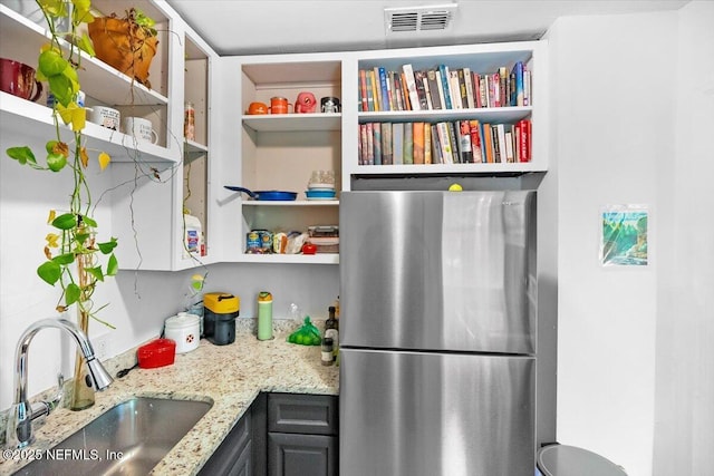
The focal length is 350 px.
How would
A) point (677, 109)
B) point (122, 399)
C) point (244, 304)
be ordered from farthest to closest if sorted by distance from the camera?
point (244, 304), point (677, 109), point (122, 399)

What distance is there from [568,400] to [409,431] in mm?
768

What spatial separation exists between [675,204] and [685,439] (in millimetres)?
995

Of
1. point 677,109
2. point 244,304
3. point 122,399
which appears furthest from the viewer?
point 244,304

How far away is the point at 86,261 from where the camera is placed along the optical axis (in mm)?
1209

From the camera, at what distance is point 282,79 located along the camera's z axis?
1.96 metres

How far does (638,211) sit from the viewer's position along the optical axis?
59.9 inches

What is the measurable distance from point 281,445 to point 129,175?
1.23 meters

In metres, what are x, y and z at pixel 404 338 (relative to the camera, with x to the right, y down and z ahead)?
(0.17, 0.36, 1.29)

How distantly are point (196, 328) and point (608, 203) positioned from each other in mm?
1979

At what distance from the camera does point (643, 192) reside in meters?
1.52

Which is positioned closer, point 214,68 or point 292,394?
point 292,394

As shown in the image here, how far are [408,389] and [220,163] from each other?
4.44ft

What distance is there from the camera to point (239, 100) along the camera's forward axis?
178cm

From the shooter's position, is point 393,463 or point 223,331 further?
point 223,331

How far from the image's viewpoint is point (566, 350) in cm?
153

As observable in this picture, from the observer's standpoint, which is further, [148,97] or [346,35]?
[346,35]

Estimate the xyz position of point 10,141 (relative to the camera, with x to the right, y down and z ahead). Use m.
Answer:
(-1.03, -0.29, 1.05)

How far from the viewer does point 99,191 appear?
4.50 feet

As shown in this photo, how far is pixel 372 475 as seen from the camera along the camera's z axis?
1295mm

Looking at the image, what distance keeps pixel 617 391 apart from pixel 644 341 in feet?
0.80

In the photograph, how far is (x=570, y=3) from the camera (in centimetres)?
144

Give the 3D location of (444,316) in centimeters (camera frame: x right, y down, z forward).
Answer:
(31, 28, 127)
